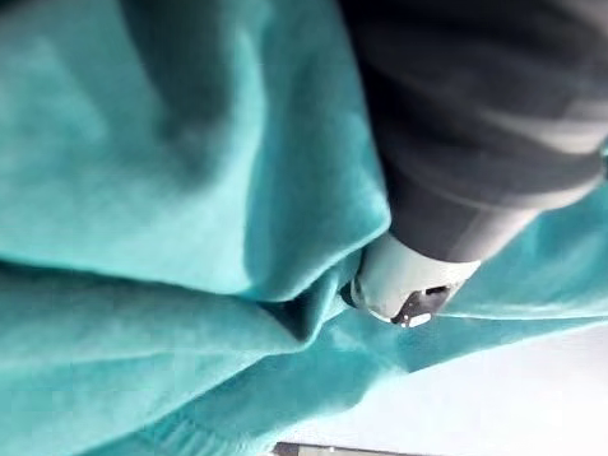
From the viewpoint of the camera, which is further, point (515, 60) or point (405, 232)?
point (405, 232)

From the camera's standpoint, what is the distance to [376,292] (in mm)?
82

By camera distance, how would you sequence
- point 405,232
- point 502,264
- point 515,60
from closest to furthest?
point 515,60 → point 405,232 → point 502,264

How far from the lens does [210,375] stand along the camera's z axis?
3.44 inches

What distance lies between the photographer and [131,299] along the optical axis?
0.070m

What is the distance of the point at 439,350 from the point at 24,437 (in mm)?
107

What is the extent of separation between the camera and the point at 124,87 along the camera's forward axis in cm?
5.6

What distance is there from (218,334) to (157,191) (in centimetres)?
3.2

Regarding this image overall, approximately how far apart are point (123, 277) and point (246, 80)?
0.039 meters

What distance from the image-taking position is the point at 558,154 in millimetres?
61

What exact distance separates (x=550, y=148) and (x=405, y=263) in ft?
0.104

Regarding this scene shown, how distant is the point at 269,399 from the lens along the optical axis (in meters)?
0.119

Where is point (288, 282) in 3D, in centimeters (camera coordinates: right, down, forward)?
(-0.3, 1.0, 7.3)

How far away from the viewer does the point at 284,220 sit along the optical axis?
69mm

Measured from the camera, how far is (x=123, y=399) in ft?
0.273

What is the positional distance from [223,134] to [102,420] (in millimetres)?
66

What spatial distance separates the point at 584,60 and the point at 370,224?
0.126 feet

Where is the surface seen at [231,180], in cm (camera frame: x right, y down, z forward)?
(-1.1, -0.8, 6.2)

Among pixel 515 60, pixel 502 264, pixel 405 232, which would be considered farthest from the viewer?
pixel 502 264

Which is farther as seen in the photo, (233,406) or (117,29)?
(233,406)

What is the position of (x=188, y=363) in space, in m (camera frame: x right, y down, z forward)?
(-0.024, 0.029, 0.084)

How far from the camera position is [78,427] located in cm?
8.1

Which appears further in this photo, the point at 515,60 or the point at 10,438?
the point at 10,438
